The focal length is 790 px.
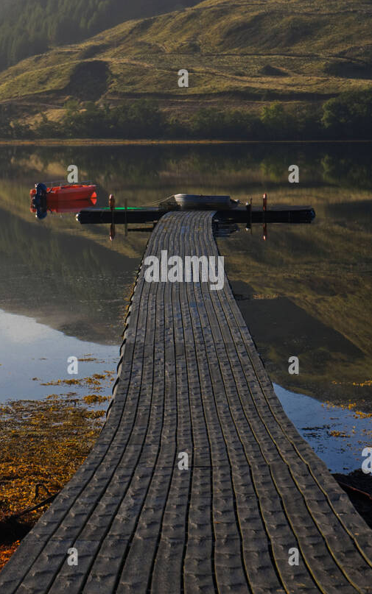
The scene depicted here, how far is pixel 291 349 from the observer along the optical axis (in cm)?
2484

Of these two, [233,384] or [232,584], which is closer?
[232,584]

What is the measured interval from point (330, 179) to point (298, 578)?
236 ft

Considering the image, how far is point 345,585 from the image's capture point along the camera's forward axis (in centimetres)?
694

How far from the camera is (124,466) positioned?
1112cm

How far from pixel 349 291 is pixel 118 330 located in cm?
1108

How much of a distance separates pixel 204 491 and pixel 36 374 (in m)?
13.7

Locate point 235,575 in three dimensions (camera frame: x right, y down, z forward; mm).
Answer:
(454, 2564, 7226)

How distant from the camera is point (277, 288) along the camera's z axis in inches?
1321

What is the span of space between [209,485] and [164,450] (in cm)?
176

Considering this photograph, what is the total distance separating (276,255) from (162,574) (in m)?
34.6

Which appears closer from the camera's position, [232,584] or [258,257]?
[232,584]

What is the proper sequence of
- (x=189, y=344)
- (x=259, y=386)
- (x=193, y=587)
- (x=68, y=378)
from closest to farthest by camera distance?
1. (x=193, y=587)
2. (x=259, y=386)
3. (x=189, y=344)
4. (x=68, y=378)

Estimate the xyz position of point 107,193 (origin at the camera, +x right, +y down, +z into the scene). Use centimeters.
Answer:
(-662, -873, 6626)

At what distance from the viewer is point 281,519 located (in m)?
8.78

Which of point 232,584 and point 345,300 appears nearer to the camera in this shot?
point 232,584

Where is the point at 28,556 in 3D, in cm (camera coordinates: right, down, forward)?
(-157, 259, 783)

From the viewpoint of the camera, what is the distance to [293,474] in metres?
10.4

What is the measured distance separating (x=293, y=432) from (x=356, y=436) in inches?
237

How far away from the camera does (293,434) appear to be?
12.4 metres

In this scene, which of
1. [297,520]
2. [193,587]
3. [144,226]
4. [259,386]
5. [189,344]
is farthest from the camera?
[144,226]

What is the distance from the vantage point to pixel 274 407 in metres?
13.9

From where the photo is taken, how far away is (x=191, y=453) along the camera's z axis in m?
11.6
